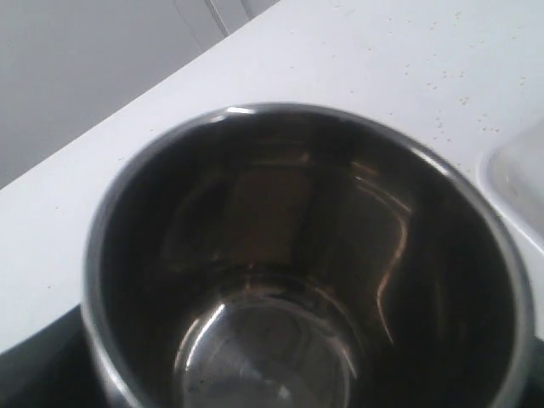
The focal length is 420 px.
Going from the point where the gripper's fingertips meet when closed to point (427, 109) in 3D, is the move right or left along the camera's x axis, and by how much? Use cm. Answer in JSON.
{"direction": "right", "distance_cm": 11.2}

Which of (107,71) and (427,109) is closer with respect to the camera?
(427,109)

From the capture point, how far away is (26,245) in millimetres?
374

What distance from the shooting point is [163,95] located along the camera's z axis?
1.355 ft

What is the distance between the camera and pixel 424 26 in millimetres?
343

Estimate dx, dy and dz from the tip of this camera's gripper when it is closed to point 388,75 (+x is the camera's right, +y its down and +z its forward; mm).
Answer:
(91, -119, 212)

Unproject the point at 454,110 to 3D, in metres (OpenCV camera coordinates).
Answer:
(0.129, -0.052, 0.296)

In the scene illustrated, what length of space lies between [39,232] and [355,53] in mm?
319

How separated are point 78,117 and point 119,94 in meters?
0.049

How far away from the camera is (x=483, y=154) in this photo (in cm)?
27.1

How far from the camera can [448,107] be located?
0.979 feet

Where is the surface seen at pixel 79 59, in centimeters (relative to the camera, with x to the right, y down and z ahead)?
(-18.8, -12.4, 41.5)

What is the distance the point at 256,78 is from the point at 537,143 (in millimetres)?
226

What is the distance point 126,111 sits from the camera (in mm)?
420

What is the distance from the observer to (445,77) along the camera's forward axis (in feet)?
1.022

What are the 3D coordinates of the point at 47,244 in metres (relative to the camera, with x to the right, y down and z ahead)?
(-0.194, 0.051, 0.367)

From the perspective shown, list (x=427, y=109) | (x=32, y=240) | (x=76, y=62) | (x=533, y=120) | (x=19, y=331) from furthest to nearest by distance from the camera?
(x=76, y=62), (x=32, y=240), (x=19, y=331), (x=427, y=109), (x=533, y=120)

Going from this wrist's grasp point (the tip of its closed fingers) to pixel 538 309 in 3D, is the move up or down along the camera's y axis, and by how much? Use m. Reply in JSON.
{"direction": "down", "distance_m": 0.033}

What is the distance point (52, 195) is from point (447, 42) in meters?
0.369

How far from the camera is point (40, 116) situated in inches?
16.92

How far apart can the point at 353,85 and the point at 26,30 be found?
293 mm

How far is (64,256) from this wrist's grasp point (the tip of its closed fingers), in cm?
29.2

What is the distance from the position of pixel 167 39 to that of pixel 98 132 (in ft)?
0.402

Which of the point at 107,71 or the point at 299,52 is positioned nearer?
the point at 299,52

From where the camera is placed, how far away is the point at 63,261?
35.0 cm

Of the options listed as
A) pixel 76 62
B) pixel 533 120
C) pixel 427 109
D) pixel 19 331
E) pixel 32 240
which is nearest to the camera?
pixel 533 120

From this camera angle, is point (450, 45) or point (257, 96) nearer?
point (450, 45)
